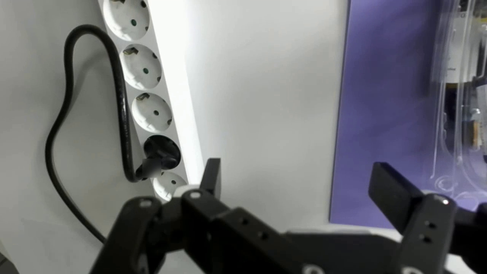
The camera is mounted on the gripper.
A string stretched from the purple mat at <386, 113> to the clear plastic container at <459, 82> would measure 59 millimeters.
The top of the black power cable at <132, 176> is 109 millimeters above the table.
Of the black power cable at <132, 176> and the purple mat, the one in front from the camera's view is the black power cable.
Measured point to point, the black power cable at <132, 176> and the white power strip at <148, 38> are 112 millimeters apart.
